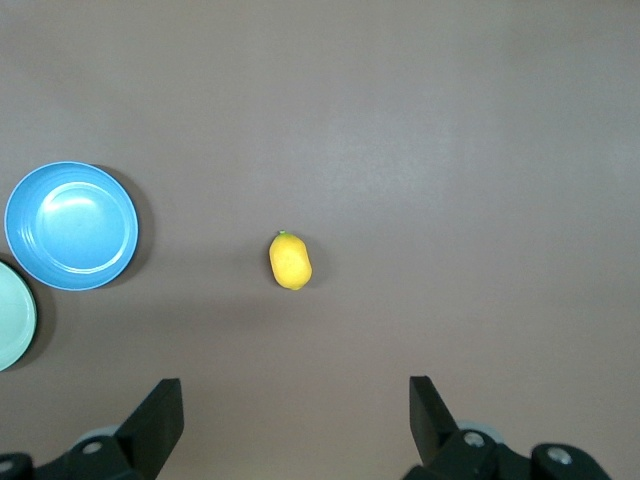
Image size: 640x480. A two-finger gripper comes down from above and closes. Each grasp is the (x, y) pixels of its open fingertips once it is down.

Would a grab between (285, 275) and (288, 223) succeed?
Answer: No

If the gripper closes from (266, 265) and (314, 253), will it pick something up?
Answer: Yes

